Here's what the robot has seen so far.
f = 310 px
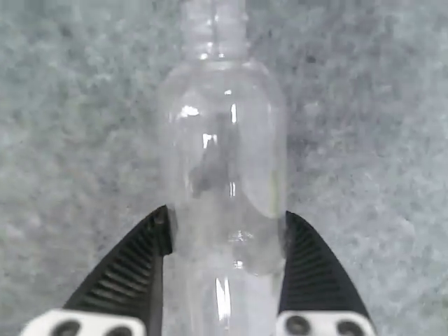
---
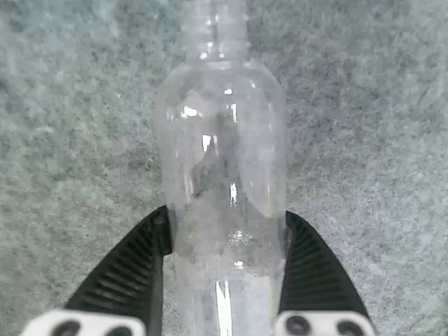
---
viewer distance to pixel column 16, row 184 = 12.7 cm.
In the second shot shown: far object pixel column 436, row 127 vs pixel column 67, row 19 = Pixel column 436, row 127.
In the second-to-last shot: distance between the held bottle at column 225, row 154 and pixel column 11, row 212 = 9.9 cm.
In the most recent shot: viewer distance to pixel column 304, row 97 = 12.8 cm.
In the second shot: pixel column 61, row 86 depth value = 11.7 cm.
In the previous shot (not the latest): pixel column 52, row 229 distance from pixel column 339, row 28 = 15.3 cm.
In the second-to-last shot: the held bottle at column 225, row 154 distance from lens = 12.2 cm.
